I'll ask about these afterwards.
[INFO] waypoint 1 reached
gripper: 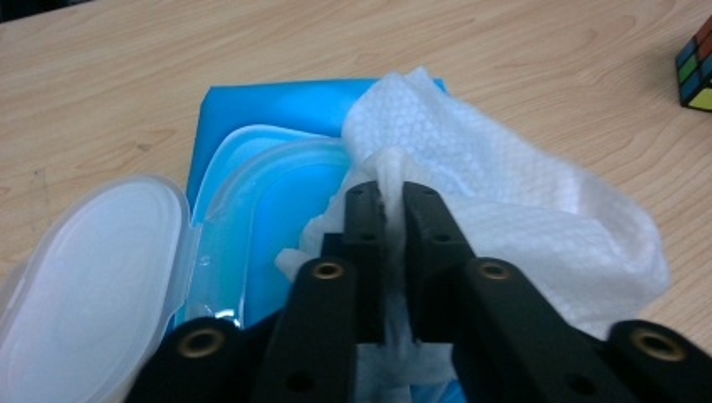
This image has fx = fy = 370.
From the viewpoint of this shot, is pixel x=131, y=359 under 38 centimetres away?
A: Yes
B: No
A: Yes
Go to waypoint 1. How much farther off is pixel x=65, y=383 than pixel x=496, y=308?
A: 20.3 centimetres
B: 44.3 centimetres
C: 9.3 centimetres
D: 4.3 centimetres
C: 9.3 centimetres
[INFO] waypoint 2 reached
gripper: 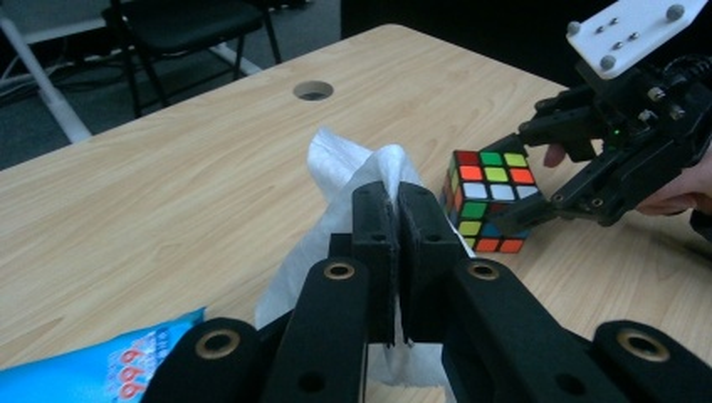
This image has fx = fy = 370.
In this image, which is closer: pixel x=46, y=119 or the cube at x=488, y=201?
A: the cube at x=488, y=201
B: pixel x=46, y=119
A: the cube at x=488, y=201
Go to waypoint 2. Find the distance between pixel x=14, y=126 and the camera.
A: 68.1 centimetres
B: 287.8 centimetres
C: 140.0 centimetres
C: 140.0 centimetres
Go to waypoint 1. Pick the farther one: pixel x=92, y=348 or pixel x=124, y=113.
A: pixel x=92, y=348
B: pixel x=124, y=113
B: pixel x=124, y=113
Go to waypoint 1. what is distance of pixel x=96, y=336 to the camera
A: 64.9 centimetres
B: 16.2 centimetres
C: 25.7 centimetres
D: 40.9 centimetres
B: 16.2 centimetres
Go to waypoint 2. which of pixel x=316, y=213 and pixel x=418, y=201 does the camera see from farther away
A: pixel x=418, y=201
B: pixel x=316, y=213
B: pixel x=316, y=213
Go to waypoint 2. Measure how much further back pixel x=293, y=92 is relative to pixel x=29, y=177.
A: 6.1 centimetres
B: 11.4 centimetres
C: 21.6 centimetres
B: 11.4 centimetres
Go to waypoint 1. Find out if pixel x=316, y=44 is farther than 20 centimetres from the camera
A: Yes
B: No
A: Yes
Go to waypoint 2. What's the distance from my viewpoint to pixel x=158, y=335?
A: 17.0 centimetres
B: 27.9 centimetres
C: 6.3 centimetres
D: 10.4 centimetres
A: 17.0 centimetres
